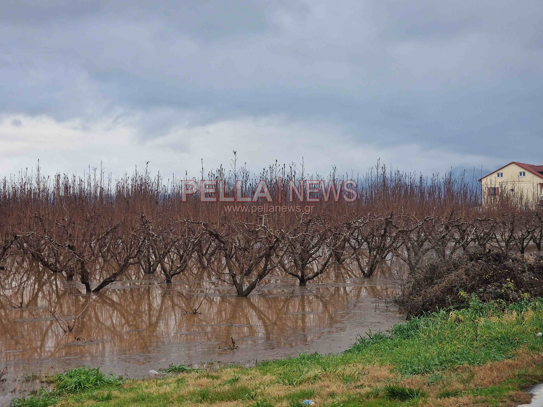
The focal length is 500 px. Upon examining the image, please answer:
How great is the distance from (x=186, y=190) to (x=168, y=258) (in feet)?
29.3

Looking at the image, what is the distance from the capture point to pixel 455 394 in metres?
5.12

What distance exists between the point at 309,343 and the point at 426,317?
2.30m

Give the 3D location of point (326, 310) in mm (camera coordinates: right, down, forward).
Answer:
(1363, 2647, 12203)

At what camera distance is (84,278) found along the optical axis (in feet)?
48.5

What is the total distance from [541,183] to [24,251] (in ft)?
159

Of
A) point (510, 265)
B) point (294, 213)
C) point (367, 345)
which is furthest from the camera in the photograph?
point (294, 213)

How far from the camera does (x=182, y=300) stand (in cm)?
1367

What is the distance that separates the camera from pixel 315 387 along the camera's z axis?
18.7ft

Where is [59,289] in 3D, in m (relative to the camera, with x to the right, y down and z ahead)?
(-6.57, 2.67, 15.33)

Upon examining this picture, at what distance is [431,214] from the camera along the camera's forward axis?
72.7 feet

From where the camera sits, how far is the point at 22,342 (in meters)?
9.48

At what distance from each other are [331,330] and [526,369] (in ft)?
16.2

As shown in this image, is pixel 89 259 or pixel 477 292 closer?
pixel 477 292

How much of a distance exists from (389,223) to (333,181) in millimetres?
12043

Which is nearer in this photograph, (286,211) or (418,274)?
(418,274)

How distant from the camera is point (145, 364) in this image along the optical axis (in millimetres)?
7941

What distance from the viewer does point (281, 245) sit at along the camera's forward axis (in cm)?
1534

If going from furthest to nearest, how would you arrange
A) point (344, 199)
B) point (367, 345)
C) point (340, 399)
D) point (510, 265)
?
point (344, 199) → point (510, 265) → point (367, 345) → point (340, 399)

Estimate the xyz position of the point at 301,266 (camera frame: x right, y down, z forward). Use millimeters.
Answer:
(942, 2017, 15805)

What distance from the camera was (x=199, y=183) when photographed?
932 inches

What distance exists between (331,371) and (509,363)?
2.12 metres

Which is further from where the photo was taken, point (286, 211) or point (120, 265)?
point (286, 211)
